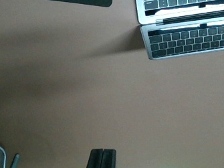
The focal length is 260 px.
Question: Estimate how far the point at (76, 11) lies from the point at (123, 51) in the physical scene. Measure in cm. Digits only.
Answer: 12.7

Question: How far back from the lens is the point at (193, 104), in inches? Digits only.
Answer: 23.2

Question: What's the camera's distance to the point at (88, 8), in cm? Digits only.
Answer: 50.7

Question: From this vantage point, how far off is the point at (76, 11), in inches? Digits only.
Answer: 20.1

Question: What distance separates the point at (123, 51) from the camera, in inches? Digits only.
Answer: 21.3

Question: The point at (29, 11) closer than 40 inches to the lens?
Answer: yes

